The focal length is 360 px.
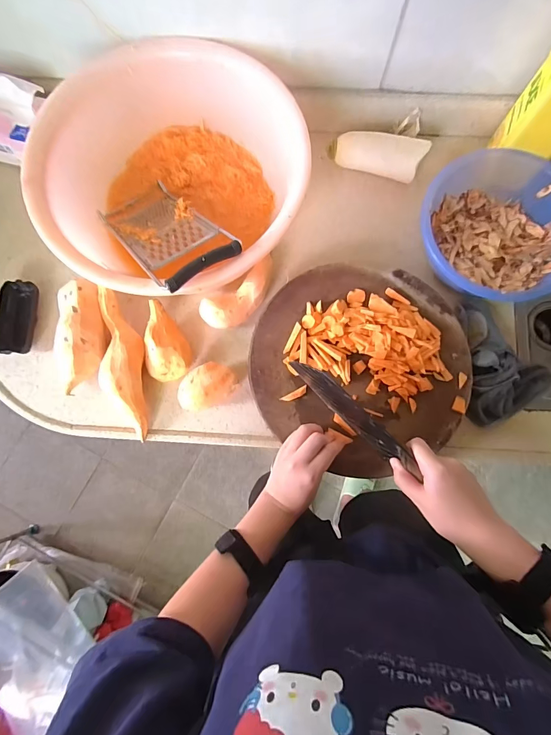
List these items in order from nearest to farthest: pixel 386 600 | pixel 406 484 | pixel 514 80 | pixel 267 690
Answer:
pixel 267 690, pixel 386 600, pixel 406 484, pixel 514 80

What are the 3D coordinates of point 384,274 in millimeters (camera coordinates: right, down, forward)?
(159, -136, 529)

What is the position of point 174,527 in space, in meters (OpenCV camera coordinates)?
(-0.353, 0.559, 1.267)

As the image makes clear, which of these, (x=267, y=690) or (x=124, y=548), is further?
(x=124, y=548)

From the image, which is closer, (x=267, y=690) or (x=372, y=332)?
(x=267, y=690)

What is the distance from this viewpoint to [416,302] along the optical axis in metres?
0.522

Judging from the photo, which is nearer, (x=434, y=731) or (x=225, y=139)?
(x=434, y=731)

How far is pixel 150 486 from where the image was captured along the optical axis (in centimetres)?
127.6

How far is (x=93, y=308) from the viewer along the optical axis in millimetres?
512

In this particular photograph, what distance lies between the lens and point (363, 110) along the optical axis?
1.863 feet

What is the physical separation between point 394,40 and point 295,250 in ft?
0.977

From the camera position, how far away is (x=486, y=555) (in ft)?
1.133

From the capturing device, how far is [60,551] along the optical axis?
1.186 m

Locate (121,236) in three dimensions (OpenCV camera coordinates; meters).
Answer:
(-0.219, -0.187, 0.518)

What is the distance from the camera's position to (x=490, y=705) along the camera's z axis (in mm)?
194

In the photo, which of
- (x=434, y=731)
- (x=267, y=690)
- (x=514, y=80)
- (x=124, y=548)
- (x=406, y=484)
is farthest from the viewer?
(x=124, y=548)

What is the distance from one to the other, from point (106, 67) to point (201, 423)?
1.667ft

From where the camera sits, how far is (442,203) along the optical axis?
569 mm

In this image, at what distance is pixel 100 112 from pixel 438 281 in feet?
1.831

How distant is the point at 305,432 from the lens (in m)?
0.447

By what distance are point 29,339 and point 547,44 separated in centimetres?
82.6

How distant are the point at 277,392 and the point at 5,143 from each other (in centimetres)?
56.6

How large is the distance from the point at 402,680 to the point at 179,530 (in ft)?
3.934
